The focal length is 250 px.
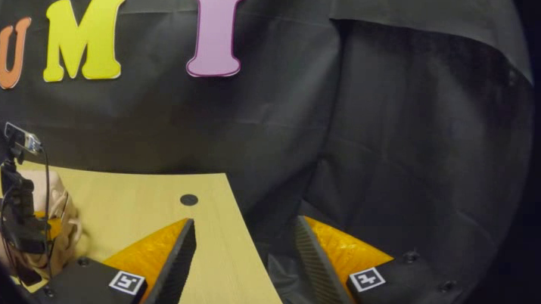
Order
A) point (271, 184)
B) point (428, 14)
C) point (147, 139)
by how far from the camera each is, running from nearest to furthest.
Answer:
point (428, 14)
point (147, 139)
point (271, 184)

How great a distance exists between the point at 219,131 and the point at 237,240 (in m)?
0.443

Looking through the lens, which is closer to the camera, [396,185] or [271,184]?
[396,185]

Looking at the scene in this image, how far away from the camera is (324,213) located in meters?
1.116

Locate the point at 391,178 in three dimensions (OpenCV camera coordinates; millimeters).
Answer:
(447, 125, 798)

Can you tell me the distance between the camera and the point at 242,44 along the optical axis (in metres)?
0.708

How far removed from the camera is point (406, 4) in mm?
555

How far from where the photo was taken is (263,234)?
48.21 inches

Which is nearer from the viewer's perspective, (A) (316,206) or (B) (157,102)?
(B) (157,102)

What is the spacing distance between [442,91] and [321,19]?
1.827 feet

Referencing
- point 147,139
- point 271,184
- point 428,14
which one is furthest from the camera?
point 271,184

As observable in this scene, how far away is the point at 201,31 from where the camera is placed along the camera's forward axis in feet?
2.060

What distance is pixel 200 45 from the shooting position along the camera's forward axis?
651mm

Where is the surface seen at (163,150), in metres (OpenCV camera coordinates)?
(-0.384, 0.005, 0.796)

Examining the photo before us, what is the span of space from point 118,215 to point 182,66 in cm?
56.6

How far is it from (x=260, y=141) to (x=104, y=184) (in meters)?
0.619

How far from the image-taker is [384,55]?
0.725 meters

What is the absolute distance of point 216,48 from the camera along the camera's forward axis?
67.2 centimetres

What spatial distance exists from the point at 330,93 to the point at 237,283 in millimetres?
852

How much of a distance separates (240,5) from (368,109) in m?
0.628

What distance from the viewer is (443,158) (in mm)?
613

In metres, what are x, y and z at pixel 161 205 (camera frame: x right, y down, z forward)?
(-0.329, 0.200, 0.669)
